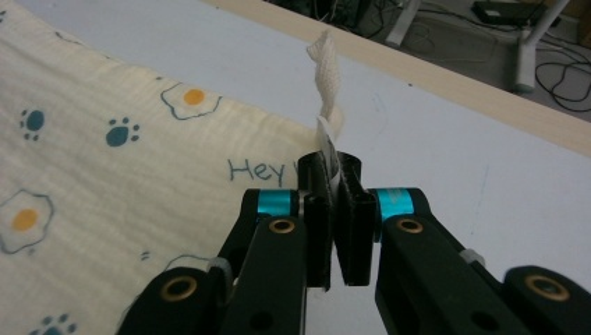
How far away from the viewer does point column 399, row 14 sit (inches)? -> I'd estimate 65.5 in.
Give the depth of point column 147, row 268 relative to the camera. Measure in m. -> Somewhere near 0.142 m.
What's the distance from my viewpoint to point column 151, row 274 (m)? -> 0.141 m, roughly.
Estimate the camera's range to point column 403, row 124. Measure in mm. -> Approximately 212 mm.
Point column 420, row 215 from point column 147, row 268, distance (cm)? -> Straight line: 12.6 cm.
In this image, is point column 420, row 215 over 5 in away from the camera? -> No
